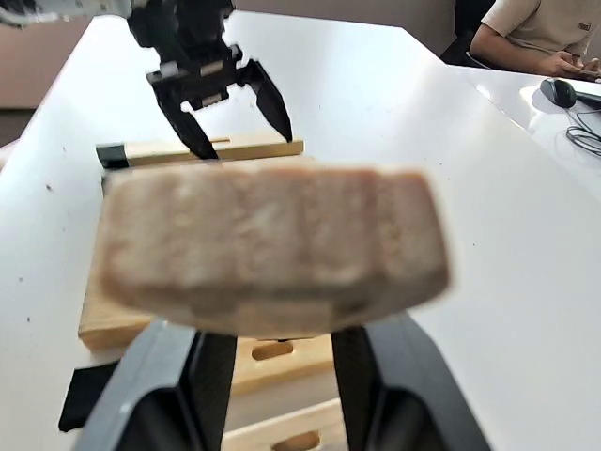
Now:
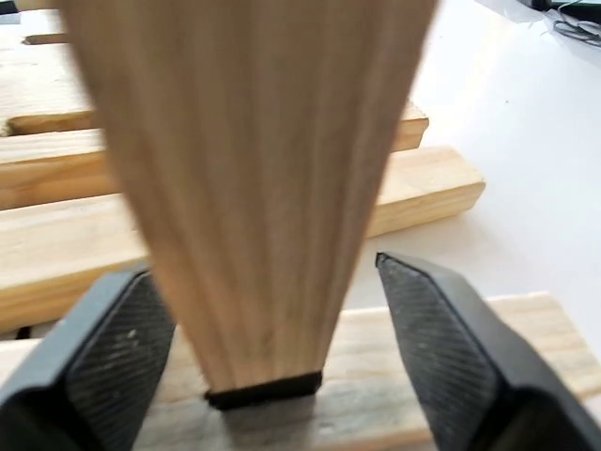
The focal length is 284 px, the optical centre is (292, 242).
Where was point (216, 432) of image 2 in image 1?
out of view
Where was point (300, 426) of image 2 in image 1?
out of view
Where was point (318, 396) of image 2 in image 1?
out of view
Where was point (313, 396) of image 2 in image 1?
out of view
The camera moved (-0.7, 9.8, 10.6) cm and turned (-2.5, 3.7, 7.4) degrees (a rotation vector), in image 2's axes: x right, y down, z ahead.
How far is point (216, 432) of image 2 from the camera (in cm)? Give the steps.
In image 1: out of view, so can't triangulate
Estimated depth: about 7.3 cm
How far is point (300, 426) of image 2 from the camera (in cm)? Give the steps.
In image 1: out of view, so can't triangulate
Estimated depth: about 7.6 cm
